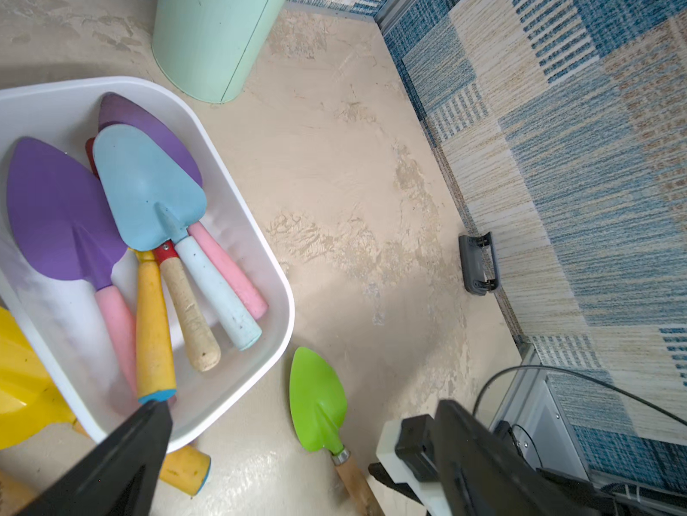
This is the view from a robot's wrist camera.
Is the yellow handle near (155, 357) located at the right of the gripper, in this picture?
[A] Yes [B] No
[B]
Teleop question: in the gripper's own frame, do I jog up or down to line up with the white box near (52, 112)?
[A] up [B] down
[A]
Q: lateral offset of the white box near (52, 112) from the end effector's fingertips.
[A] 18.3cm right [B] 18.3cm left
[B]
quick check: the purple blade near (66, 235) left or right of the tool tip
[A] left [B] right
[A]
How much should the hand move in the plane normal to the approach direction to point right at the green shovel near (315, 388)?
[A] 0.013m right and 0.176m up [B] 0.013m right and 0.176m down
[B]
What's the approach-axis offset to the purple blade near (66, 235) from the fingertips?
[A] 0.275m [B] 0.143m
[B]
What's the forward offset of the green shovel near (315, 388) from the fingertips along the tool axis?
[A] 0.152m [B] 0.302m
[A]
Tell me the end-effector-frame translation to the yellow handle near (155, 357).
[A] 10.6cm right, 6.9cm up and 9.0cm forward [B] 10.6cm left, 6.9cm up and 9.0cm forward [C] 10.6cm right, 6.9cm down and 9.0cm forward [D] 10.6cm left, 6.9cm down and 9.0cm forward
[D]
